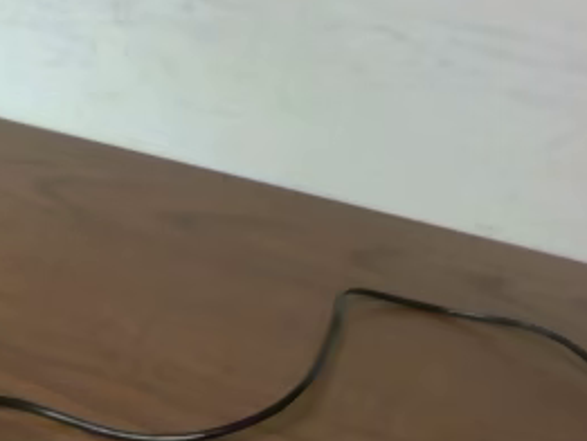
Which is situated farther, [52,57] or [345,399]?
[52,57]

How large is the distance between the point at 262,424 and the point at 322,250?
0.641 ft

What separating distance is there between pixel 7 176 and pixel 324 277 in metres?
0.246

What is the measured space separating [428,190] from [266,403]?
277 millimetres

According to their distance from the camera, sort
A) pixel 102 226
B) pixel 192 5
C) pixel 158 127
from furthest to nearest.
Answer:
pixel 158 127 → pixel 192 5 → pixel 102 226

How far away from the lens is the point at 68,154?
585 mm

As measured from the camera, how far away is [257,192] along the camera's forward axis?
59.6 cm

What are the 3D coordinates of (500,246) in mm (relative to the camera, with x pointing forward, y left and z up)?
(610, -158, -22)

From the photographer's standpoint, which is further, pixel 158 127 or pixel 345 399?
pixel 158 127

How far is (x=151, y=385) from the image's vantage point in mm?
362

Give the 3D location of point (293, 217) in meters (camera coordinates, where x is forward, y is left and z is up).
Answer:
(0.572, 0.002, 0.002)

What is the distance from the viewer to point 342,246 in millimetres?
548

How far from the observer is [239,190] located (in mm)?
593

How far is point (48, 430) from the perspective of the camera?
1.037 ft

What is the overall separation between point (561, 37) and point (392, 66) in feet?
0.363

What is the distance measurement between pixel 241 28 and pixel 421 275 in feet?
0.736

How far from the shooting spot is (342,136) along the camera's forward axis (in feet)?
1.916

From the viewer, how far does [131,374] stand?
366 mm

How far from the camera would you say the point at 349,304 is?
0.477 meters

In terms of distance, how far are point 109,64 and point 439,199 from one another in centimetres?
28.1

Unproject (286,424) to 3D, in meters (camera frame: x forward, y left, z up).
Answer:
(0.363, 0.004, -0.102)

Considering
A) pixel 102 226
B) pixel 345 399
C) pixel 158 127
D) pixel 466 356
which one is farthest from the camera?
pixel 158 127

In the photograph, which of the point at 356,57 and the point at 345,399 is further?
the point at 356,57
